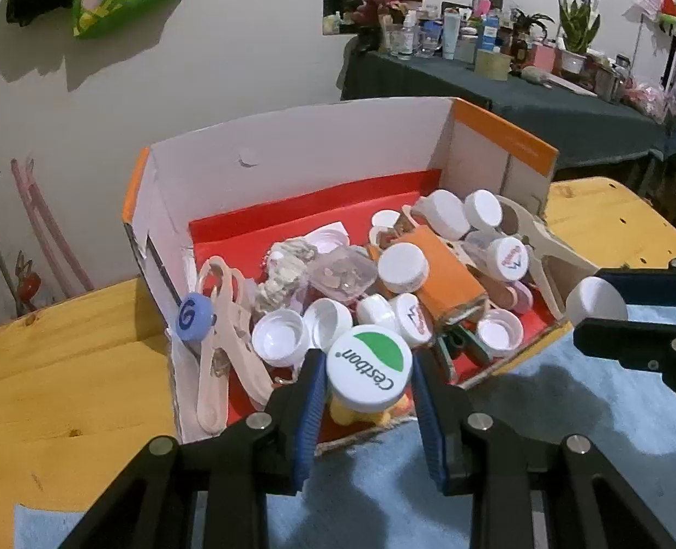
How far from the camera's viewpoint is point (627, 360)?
3.44 inches

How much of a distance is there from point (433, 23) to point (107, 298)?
1.10 meters

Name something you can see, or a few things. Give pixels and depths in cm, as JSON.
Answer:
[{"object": "blue towel", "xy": [548, 403], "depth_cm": 17.5}, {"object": "Cestbon cap", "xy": [369, 368], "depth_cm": 11.2}]

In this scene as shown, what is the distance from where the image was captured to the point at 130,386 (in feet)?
0.65

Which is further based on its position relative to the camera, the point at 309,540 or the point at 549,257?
the point at 549,257

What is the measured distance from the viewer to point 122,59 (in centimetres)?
67.5

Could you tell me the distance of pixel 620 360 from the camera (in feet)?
0.30

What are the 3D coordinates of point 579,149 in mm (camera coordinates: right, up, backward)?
(621, 329, -658)

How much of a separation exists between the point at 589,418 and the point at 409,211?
0.671 ft

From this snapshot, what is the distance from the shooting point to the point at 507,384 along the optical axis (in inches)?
7.42

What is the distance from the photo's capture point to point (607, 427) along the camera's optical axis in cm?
15.3

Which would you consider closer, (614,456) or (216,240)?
(614,456)

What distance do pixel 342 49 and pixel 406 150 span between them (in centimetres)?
89.8

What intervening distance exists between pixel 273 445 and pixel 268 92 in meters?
1.10

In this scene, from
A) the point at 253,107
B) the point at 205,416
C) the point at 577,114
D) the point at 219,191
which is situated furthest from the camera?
the point at 253,107

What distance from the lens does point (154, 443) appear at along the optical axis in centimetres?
6.8

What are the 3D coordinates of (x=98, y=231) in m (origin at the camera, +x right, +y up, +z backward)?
(-0.877, 0.153, -0.986)

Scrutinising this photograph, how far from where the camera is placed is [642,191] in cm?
103.0
